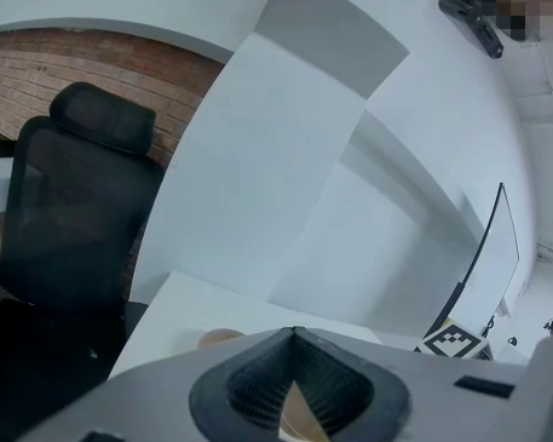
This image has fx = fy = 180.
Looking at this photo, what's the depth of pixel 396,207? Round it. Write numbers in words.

Seventy-nine centimetres.

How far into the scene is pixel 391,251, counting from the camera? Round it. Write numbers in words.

Eighty-three centimetres.

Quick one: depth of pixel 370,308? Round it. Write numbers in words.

Eighty-seven centimetres.

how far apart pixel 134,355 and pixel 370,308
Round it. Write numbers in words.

One hundred five centimetres.

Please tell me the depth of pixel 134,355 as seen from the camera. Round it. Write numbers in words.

Nineteen centimetres.

